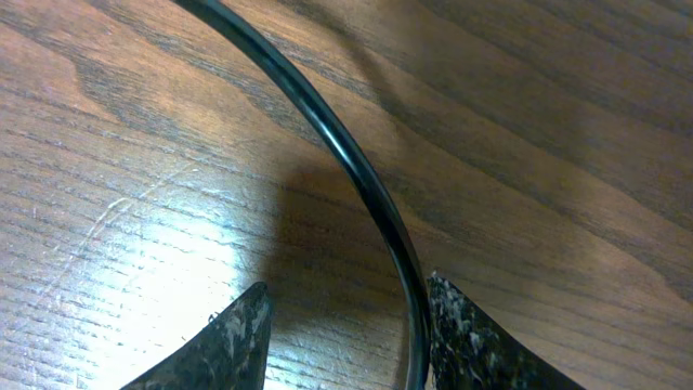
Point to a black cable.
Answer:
(347, 163)

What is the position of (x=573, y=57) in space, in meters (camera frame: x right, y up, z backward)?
(0.066, 0.039, -0.100)

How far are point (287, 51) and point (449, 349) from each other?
3.27 inches

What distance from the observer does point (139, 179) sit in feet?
0.309

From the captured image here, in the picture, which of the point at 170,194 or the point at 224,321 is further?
the point at 170,194

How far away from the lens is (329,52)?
95mm

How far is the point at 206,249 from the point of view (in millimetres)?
97

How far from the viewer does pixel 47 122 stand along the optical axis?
0.299 feet

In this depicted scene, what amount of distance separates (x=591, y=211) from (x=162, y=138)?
12.5 centimetres

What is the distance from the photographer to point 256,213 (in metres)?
0.097

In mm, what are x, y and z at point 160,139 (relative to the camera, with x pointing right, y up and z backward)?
(-49, 15, -94)

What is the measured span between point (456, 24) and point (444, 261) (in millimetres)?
67

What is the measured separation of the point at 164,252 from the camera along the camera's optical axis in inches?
3.79

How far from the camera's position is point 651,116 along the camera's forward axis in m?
0.103

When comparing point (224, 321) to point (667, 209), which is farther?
point (667, 209)

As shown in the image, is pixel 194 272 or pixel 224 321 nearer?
pixel 224 321

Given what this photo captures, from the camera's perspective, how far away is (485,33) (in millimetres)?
97

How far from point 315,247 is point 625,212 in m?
0.093
